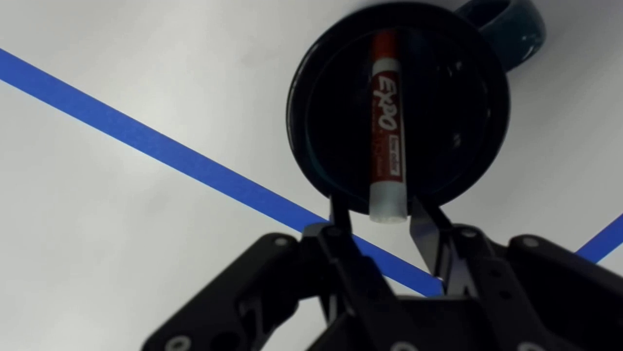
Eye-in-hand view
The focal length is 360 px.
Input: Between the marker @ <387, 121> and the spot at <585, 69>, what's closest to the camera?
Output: The marker @ <387, 121>.
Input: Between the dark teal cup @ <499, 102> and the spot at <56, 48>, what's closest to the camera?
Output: The dark teal cup @ <499, 102>.
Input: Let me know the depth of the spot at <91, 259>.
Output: 33.9 centimetres.
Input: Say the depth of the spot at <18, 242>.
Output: 33.4 centimetres.
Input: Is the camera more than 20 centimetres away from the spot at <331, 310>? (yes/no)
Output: No.
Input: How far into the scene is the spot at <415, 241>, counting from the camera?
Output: 16.2 centimetres.
